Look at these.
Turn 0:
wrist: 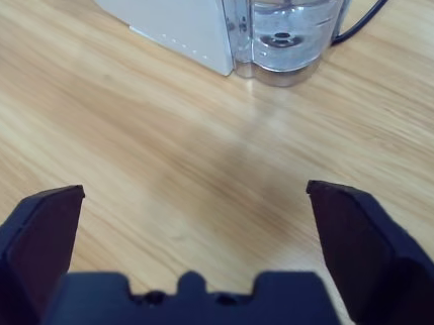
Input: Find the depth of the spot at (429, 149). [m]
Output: 0.256
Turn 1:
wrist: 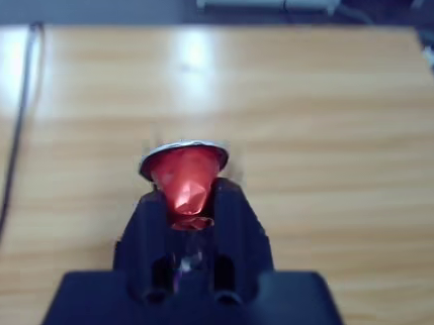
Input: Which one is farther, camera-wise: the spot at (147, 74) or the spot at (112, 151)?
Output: spot at (147, 74)
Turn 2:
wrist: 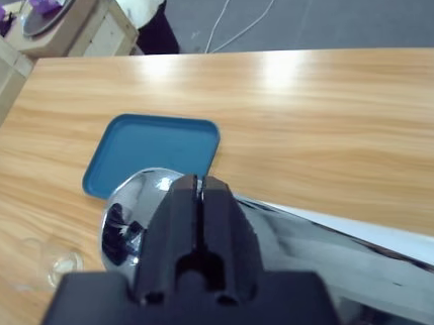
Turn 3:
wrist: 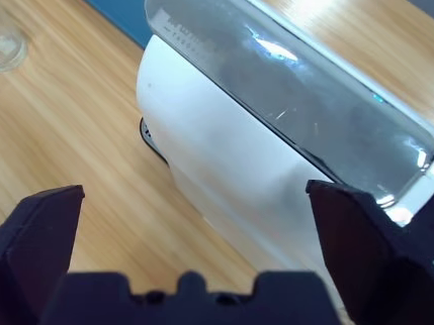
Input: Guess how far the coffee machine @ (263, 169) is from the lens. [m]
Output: 0.161
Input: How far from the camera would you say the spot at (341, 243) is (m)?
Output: 0.097
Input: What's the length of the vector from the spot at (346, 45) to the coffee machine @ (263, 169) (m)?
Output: 0.351
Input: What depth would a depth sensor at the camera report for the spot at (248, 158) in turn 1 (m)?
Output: 0.391
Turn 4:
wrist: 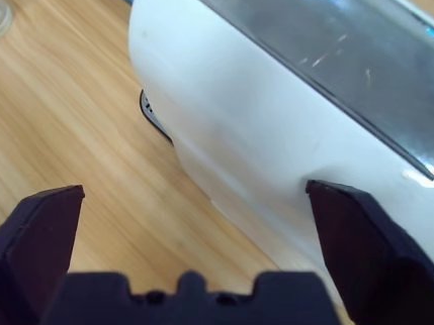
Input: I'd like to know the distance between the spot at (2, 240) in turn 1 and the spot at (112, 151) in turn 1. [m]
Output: 0.157
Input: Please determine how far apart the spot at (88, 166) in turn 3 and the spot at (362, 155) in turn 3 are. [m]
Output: 0.320
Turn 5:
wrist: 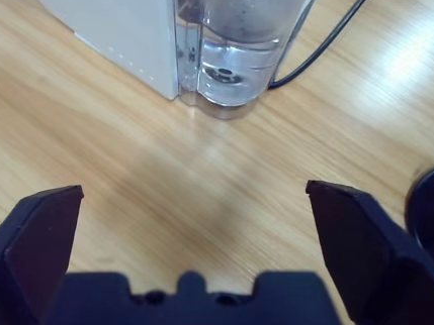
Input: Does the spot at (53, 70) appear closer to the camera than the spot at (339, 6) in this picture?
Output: Yes
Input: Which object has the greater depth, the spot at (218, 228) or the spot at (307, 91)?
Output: spot at (307, 91)
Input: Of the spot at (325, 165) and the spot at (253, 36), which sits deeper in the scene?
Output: spot at (325, 165)
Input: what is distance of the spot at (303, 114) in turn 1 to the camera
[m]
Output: 0.436
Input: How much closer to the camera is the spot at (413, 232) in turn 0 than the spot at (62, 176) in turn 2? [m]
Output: 0.307
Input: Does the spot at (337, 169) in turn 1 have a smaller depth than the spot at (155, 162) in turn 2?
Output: Yes
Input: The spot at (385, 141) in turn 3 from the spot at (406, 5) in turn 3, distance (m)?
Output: 0.416
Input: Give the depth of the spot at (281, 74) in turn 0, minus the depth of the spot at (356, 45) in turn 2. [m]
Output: -1.112
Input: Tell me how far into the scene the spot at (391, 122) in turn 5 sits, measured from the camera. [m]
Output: 0.310
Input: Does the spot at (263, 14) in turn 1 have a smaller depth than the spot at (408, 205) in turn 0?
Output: No
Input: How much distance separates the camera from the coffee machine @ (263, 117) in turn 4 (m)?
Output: 0.130
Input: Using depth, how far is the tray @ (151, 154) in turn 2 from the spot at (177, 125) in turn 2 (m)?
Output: 0.064
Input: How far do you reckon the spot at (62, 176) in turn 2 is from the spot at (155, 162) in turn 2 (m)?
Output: 0.204
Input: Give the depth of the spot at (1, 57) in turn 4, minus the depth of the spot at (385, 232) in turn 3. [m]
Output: 0.292
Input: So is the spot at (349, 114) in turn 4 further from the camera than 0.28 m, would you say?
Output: No
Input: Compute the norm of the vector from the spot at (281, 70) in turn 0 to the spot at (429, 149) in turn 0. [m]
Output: 0.134
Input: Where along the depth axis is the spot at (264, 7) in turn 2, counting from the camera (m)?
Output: 1.679
